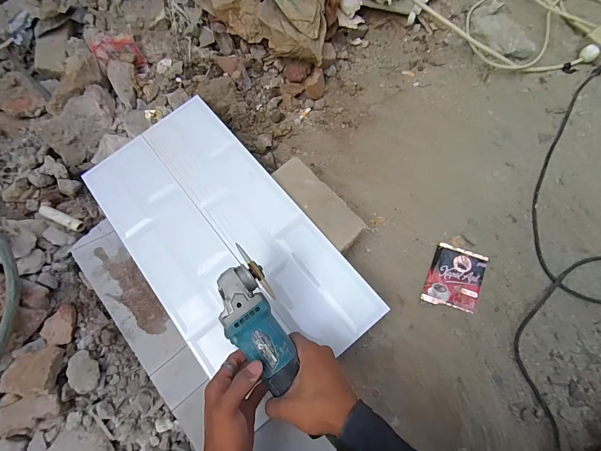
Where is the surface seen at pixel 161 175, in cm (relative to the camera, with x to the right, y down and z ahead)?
(-28.2, -10.0, 64.5)

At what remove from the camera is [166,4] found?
0.70 meters

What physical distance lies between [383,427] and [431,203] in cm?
42.9

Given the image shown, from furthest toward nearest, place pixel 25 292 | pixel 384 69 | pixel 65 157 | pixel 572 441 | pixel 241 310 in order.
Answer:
1. pixel 384 69
2. pixel 65 157
3. pixel 25 292
4. pixel 572 441
5. pixel 241 310

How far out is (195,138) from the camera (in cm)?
65.8

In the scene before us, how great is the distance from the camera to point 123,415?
1.813 feet

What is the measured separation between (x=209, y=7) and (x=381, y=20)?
1.345 feet

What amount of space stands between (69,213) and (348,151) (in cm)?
59.6

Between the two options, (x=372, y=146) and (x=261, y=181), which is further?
(x=372, y=146)

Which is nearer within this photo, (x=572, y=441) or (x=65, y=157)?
(x=572, y=441)

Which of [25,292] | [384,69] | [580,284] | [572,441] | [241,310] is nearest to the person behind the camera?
[241,310]

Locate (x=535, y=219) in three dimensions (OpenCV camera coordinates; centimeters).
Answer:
(43.6, -1.2, 59.0)

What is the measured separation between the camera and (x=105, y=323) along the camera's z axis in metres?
0.61

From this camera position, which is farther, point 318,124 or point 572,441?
point 318,124

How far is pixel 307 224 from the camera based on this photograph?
57.9 centimetres

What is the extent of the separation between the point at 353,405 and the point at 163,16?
821 millimetres

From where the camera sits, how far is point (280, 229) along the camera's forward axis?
0.58m

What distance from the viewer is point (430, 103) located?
705 millimetres

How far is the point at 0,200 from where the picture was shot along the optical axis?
2.110 ft

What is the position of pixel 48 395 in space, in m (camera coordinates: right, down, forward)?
(-0.421, 0.284, 0.531)

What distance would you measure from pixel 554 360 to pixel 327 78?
708 mm

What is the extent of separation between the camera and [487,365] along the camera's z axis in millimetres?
536

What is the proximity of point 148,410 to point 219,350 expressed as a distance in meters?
0.18
